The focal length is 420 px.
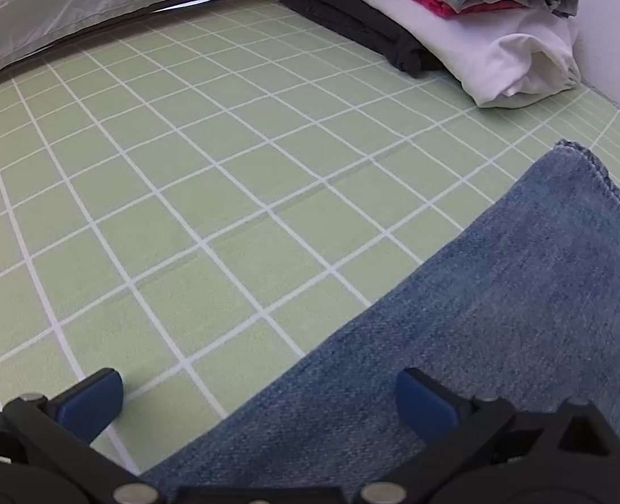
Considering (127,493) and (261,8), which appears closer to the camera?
(127,493)

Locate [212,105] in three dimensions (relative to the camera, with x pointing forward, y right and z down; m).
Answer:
(0.259, -0.062, -0.096)

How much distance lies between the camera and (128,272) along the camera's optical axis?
0.169 meters

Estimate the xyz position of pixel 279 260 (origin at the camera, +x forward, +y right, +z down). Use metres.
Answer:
(0.182, -0.013, 0.004)

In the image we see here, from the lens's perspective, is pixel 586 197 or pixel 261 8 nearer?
pixel 586 197

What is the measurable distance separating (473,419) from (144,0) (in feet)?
1.343

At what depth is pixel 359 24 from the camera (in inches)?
13.37

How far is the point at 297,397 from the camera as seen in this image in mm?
135

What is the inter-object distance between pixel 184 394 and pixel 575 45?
543 millimetres

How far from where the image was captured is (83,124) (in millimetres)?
238

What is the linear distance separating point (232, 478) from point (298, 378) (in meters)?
0.043

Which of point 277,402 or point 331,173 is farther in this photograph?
point 331,173

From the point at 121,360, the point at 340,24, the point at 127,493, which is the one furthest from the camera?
the point at 340,24

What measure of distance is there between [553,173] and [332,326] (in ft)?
0.621

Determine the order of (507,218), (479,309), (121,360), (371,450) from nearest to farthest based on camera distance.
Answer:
(371,450) → (121,360) → (479,309) → (507,218)

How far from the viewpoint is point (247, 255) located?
0.182 metres

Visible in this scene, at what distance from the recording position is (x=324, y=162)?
0.754 feet

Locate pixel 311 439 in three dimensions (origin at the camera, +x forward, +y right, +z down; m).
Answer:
(0.121, 0.001, 0.057)

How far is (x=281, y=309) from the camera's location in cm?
16.7

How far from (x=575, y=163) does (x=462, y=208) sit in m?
0.113

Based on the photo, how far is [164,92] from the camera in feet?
0.876

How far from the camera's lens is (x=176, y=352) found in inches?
5.86

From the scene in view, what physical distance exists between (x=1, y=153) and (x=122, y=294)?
6.07 inches
